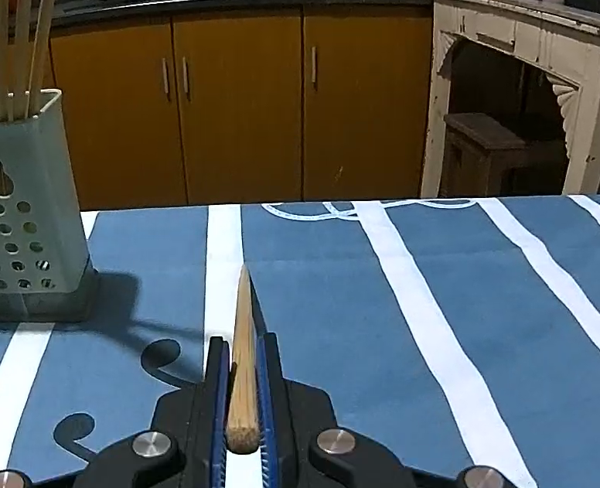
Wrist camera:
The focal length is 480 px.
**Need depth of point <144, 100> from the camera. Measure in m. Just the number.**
1.329

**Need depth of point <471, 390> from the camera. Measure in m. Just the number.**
0.254

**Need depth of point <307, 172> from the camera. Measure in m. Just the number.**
1.546

